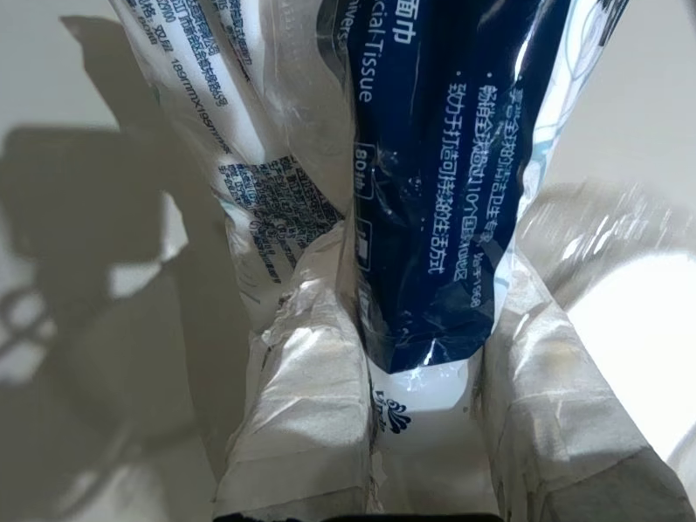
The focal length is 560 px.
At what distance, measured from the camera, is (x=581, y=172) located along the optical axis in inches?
10.54

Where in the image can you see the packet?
(418, 133)

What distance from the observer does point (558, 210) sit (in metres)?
0.26

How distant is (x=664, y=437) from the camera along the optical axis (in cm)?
24.0

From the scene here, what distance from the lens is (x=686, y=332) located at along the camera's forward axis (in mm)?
247
